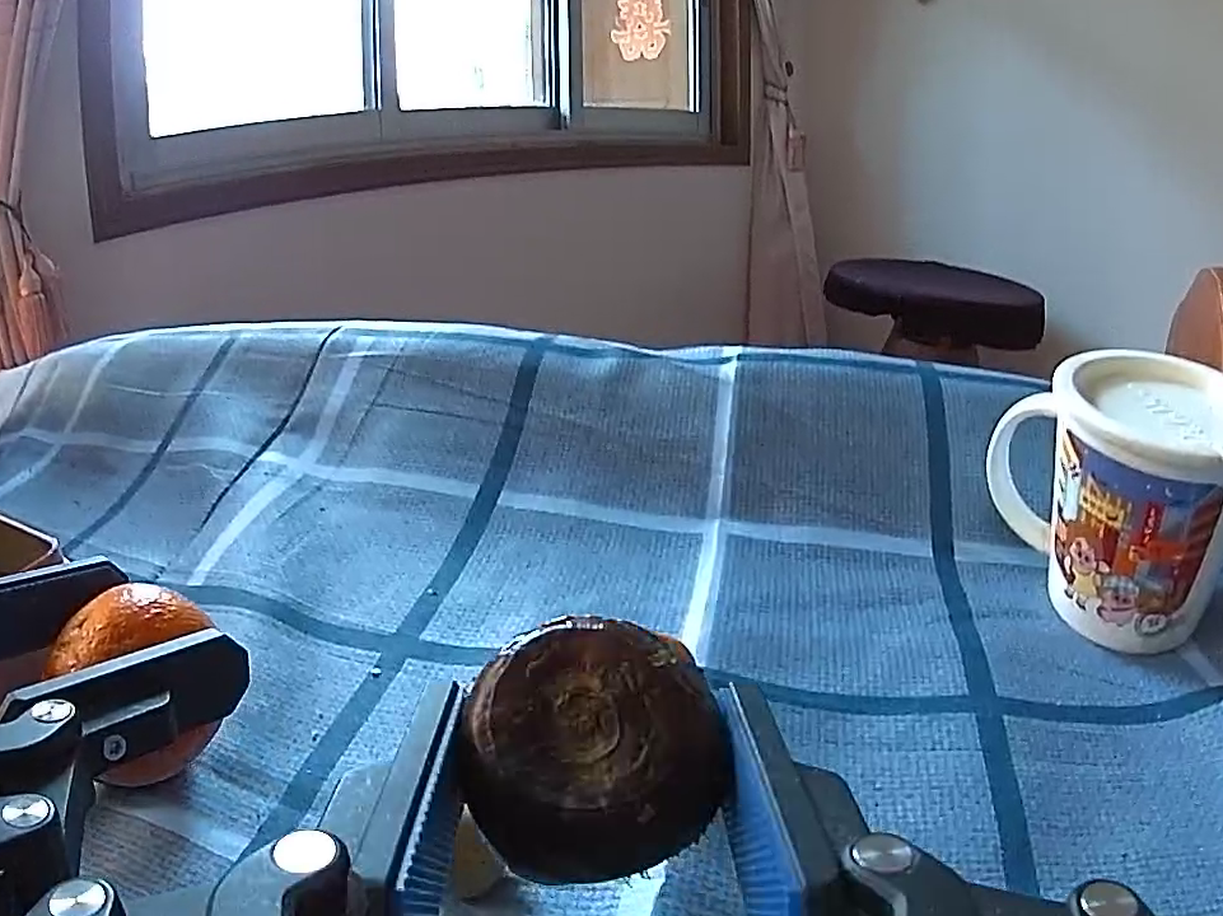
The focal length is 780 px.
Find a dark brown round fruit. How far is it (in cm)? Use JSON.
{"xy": [593, 751], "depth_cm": 10.3}
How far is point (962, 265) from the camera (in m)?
2.132
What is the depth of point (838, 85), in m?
2.167
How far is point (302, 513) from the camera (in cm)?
34.7
